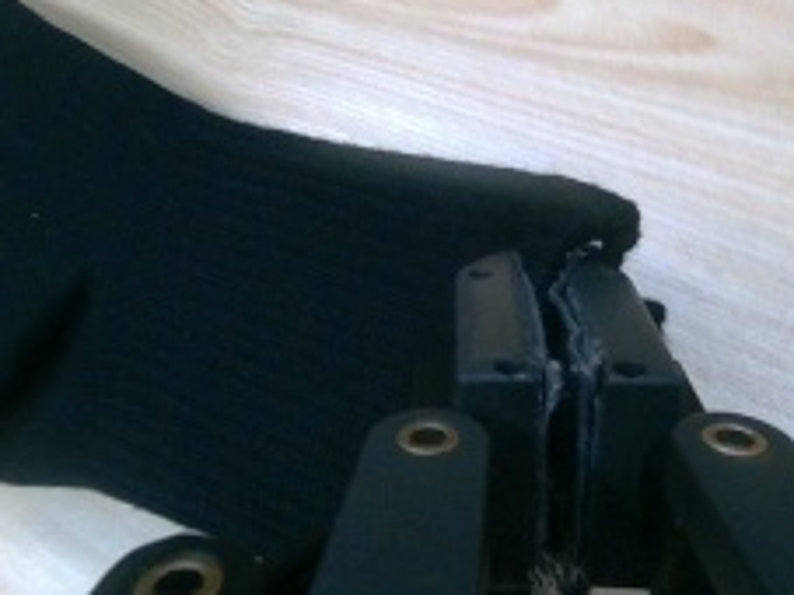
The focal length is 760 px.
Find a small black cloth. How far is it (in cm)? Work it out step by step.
Pixel: (145, 278)
Edges: (11, 481), (163, 93)
Span in the image = √((163 - 11)² + (481 - 93)²) = 417 px
Physical span ≈ 11.4 cm
Distance from the camera = focal length · physical span / span in the image = 760 · 11.4 / 417 = 20.8 cm
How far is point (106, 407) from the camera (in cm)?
18.9
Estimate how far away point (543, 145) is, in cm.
21.1
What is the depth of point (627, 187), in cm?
20.1
